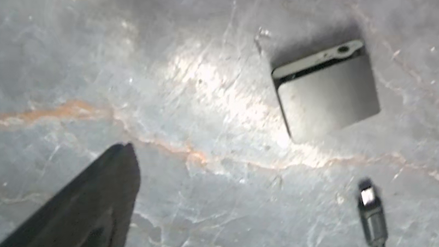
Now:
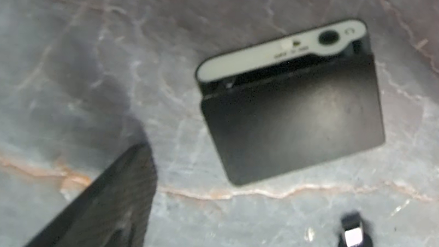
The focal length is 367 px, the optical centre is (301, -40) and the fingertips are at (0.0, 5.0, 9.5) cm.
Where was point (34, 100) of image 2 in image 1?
[178, 99]
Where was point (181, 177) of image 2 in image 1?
[257, 152]
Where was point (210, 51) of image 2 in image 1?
[278, 63]
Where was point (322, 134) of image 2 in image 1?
[343, 109]
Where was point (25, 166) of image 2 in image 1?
[168, 145]
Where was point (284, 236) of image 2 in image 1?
[321, 200]
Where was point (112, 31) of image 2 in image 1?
[226, 54]
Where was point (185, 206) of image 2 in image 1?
[258, 175]
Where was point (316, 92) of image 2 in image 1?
[338, 85]
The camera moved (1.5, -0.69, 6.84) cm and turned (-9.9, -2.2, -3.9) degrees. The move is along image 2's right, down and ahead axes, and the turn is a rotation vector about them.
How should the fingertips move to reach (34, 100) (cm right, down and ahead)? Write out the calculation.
Match in image 1: (178, 99)
Lens distortion: small
Without the rotation = (178, 99) rotated by (9.9, 2.2, 3.9) degrees = (192, 22)
Shift in x = 192 − 34 = 158 px
Pixels from centre = 192 − 301 = -109 px
Depth = (focal length × move right − pixels from centre × move ahead) / shift = (367 × 1.5 − (-109) × 6.84) / 158 = (550.5 − (-745.56)) / 158 = 1296.06 / 158 = 8.2 cm
Right of the camera = (x − centre x) × depth / focal length = (34 − 301) × 8.2 / 367 = -6.0 cm
Down from the camera = (y − centre y) × depth / focal length = (100 − (-40)) × 8.2 / 367 = 3.1 cm
From the fingertips = (right, down, depth) − fingertips = (-6.0, 3.1, 8.2) − (0.0, 5.0, 9.5) = (-6.0, -1.9, -1.3) cm
Would the fingertips close on that exact spot? no
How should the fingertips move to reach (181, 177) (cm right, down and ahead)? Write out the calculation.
Match in image 1: (257, 152)
Lens distortion: small
Without the rotation = (257, 152) rotated by (9.9, 2.2, 3.9) degrees = (264, 74)
Shift in y = 74 − 177 = -103 px
Pixels from centre = 74 − (-40) = 114 px
Depth = (focal length × move down − pixels from centre × move ahead) / shift = (367 × (-0.69) − 114 × 6.84) / (-103) = (-253.23 − 779.76) / (-103) = -1032.99 / (-103) = 10.0 cm
Right of the camera ≈ -3.3 cm
Down from the camera ≈ 5.6 cm
From the fingertips = (right, down, depth) − fingertips = (-3.3, 5.6, 10.0) − (0.0, 5.0, 9.5) = (-3.3, 0.6, 0.5) cm
Would the fingertips close on that exact spot? maybe
